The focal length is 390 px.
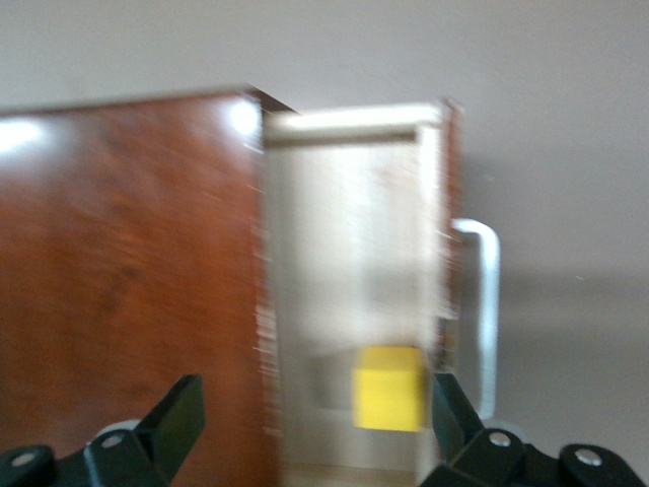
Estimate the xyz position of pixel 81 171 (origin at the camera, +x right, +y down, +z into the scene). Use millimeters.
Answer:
(-173, -53, 274)

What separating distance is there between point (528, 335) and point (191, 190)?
0.38 meters

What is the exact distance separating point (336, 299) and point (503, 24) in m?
0.33

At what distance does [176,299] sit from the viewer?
0.904 ft

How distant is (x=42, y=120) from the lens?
0.898 feet

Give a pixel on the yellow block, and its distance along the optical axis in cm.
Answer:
(387,388), 26.1 cm

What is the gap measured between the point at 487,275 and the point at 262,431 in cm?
28.9

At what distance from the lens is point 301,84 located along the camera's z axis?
443mm

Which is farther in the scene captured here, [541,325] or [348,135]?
[541,325]

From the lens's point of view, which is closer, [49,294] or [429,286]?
[429,286]

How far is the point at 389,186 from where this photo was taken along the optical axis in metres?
0.29

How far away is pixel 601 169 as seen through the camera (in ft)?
1.29

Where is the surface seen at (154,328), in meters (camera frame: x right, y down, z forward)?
(-0.125, 0.058, 0.283)

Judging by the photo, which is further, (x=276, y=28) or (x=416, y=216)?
(x=276, y=28)

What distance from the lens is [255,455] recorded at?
0.934ft

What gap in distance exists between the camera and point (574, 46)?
38.1 cm

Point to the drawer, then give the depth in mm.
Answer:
[351, 253], 302 mm

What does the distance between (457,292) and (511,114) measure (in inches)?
7.77

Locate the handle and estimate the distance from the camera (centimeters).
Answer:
(488, 304), 43.8 centimeters

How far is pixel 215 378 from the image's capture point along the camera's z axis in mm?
280
